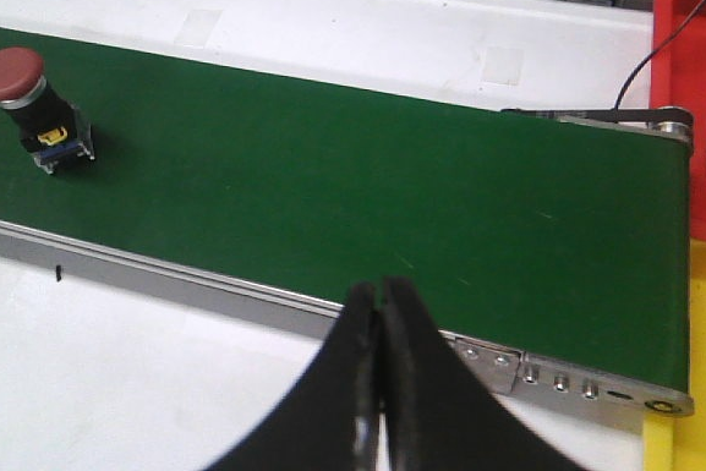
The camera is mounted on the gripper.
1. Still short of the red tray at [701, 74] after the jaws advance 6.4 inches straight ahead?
yes
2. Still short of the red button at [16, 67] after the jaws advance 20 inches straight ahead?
no
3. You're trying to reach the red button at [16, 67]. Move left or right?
left
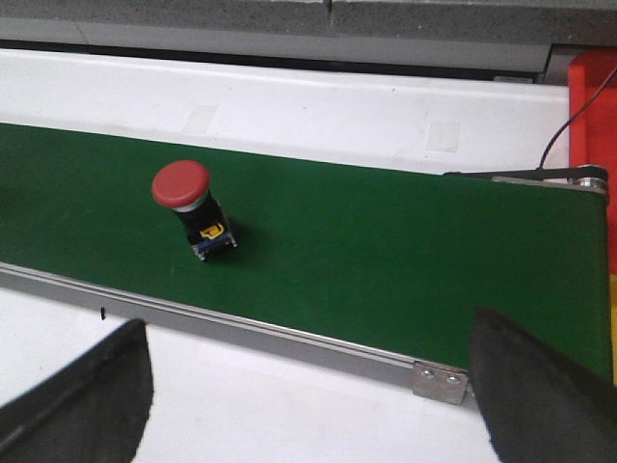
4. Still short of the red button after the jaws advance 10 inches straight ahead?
no
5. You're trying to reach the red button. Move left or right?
left
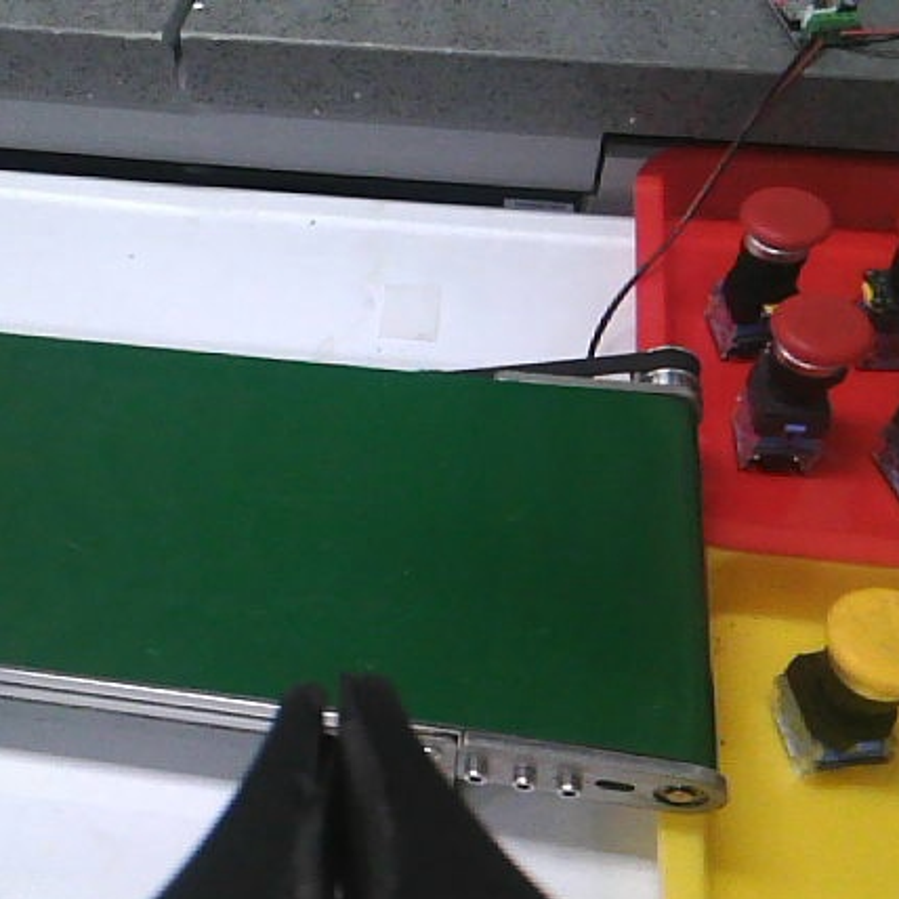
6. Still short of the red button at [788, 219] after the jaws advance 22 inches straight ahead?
no
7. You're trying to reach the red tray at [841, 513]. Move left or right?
right
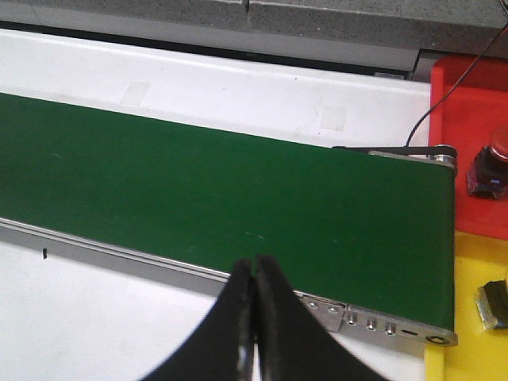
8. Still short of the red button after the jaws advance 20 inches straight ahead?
no
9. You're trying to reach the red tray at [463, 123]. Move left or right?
right
